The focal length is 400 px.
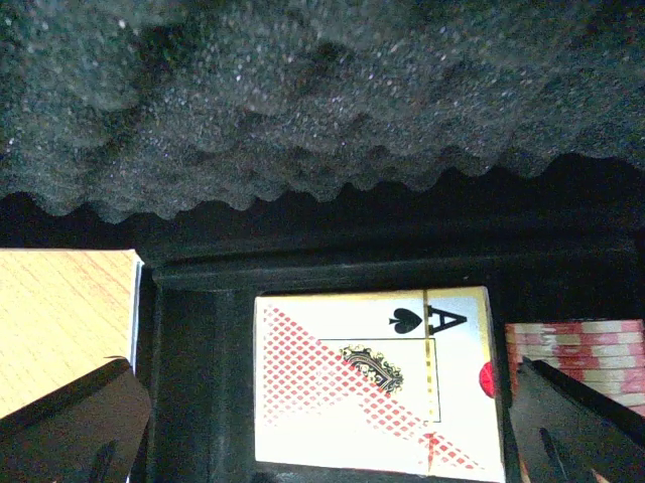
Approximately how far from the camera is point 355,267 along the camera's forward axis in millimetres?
145

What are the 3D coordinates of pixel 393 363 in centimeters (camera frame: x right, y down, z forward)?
(2.6, 4.5, 14.3)

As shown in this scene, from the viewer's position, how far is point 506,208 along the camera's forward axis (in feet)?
0.426

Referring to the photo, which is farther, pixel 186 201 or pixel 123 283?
pixel 123 283

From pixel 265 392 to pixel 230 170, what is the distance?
0.093 meters

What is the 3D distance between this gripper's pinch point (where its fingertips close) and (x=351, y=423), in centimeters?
6.0

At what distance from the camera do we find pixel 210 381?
6.55 inches

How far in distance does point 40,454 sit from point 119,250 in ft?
0.368

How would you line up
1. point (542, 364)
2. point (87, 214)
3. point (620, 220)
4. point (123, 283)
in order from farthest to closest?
point (123, 283) > point (87, 214) > point (620, 220) > point (542, 364)

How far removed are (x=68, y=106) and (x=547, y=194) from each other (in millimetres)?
130

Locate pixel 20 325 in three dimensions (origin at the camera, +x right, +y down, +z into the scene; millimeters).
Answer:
(-180, 50, 232)

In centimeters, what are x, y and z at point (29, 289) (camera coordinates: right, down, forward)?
(-17.7, 2.9, 23.5)

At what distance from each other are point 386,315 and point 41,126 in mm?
117

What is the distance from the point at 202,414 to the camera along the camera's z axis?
0.542 ft

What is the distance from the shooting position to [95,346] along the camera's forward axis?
214 mm

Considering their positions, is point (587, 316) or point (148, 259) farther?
point (148, 259)

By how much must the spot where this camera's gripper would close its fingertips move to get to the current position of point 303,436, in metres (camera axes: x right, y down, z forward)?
(-0.008, 0.040, 0.053)

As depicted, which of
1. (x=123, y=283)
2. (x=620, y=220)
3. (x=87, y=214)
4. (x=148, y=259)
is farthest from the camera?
(x=123, y=283)

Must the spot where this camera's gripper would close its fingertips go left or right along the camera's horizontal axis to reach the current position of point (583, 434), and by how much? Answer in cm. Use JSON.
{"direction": "right", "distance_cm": 4.4}

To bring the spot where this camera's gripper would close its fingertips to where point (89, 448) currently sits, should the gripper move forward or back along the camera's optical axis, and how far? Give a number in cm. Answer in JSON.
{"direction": "back", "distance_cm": 2.3}

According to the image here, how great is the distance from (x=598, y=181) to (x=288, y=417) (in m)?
0.135

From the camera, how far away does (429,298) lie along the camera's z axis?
14.4cm

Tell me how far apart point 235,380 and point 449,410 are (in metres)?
0.085

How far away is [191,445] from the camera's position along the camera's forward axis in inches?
6.47

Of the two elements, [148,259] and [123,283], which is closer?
[148,259]

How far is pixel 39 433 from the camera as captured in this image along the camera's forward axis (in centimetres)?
6.2

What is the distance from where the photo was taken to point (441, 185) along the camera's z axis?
134mm
